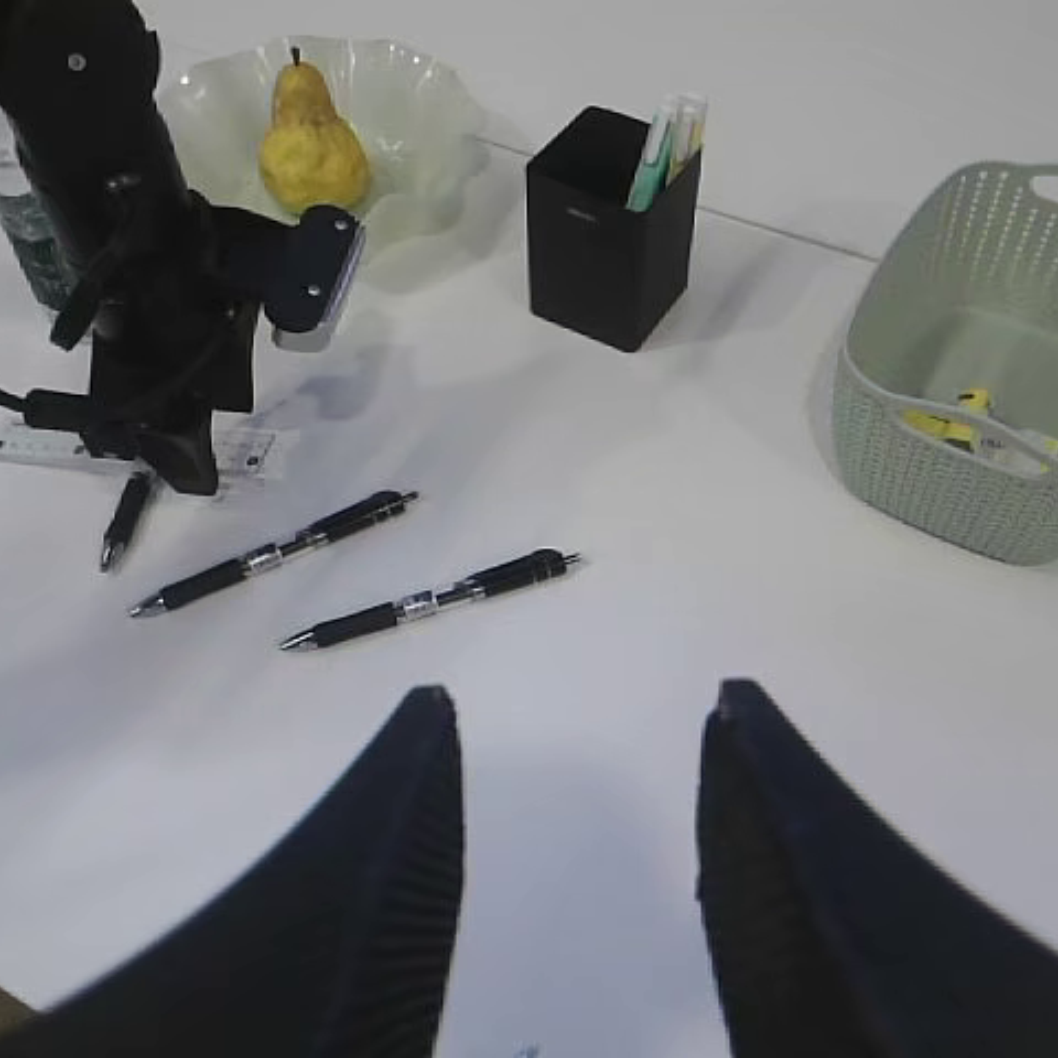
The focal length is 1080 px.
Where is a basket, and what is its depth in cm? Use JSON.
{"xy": [1019, 296], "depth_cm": 64.1}
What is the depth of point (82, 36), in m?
0.366
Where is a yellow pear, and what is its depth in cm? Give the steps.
Location: (309, 153)
Opposite edges: (260, 162), (339, 118)
Size in pixels = √((339 − 260)² + (162 − 118)²) = 90 px
Actual size ≈ 5.7 cm
Depth = focal length × actual size / size in pixels = 1080 × 5.7 / 90 = 68.4 cm
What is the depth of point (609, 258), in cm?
59.1
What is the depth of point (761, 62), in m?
0.837
